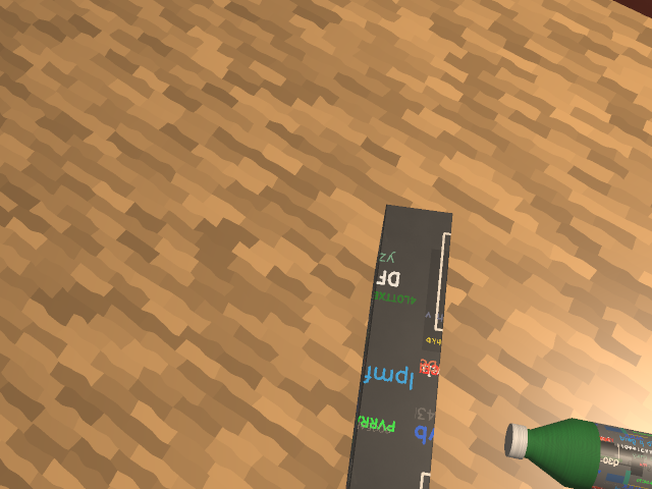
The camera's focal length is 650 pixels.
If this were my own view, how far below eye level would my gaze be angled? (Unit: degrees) 66 degrees
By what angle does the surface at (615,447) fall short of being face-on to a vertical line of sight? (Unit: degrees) 13 degrees
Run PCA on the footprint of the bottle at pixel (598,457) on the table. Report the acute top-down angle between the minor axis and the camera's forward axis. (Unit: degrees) 12 degrees
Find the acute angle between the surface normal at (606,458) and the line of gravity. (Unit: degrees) 8 degrees
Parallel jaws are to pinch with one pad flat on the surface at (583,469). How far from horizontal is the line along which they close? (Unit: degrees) 58 degrees
